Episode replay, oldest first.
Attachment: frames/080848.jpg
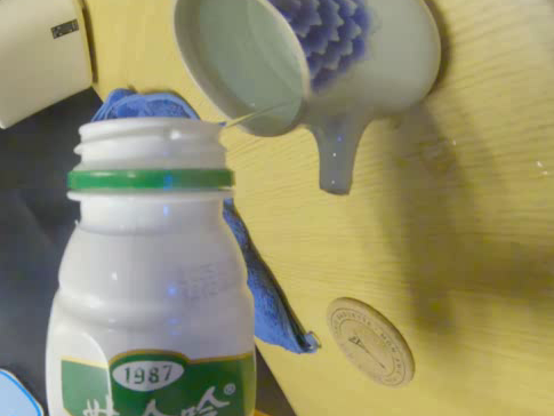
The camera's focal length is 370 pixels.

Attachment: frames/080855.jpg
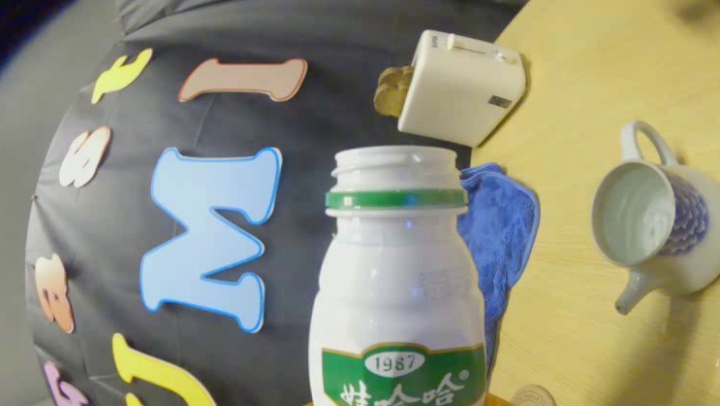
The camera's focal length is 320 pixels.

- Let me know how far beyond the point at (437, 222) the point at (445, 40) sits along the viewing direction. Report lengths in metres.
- Approximately 0.343 m
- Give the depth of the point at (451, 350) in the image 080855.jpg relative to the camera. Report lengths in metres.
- Approximately 0.070 m
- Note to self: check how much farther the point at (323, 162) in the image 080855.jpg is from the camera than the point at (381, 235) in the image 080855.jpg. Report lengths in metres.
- Approximately 0.522 m
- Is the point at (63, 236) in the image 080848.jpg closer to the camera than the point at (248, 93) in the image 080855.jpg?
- Yes
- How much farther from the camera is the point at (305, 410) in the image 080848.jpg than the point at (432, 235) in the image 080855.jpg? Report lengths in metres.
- 0.464 m
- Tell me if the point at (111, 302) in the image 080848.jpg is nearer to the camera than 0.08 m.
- Yes
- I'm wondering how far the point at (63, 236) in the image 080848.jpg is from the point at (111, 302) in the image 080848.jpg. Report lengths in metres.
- Approximately 0.510 m
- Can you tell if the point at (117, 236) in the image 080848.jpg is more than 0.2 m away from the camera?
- No
